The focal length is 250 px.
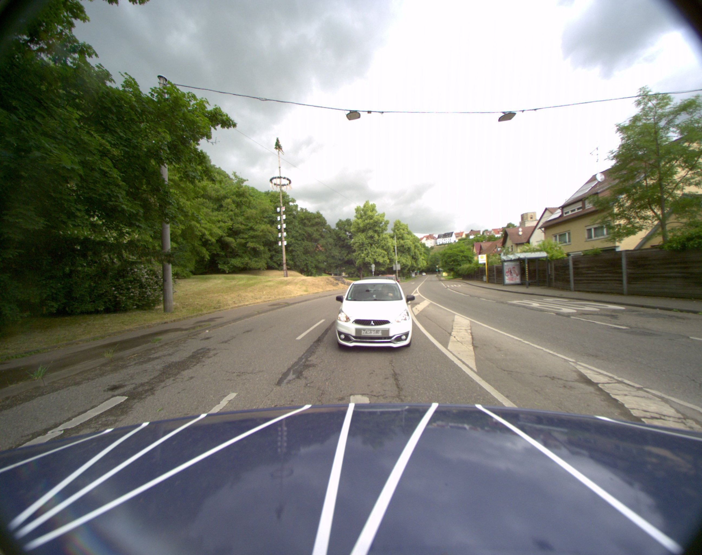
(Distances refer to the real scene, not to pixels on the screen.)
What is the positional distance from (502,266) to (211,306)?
2619cm

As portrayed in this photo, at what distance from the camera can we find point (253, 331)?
26.4 feet

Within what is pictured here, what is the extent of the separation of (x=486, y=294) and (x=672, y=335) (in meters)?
12.4

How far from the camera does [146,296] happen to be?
34.8ft

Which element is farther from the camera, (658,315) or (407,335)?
(658,315)

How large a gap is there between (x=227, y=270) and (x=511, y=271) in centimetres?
3606

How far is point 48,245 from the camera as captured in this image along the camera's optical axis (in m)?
6.28

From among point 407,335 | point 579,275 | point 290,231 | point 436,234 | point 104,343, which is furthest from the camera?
point 290,231

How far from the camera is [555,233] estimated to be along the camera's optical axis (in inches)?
1151

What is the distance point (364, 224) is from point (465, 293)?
2832cm

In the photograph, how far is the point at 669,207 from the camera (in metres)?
10.6

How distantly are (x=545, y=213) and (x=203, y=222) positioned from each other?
48.2m

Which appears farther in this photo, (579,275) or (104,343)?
(579,275)

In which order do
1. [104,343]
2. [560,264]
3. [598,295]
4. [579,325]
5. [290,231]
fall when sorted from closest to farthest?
[104,343], [579,325], [598,295], [560,264], [290,231]

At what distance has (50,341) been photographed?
21.8 feet

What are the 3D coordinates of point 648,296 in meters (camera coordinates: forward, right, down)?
(10.43, 12.52, 0.71)

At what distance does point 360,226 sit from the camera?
4522cm

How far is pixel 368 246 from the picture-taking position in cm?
4512

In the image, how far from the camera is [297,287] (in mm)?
24105

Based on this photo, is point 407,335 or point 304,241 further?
point 304,241

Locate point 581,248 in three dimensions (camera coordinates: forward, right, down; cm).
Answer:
(2550, 2369, -332)

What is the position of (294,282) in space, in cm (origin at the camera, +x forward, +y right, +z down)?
(2639, -623, 23)

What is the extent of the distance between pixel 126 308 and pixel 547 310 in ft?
56.2
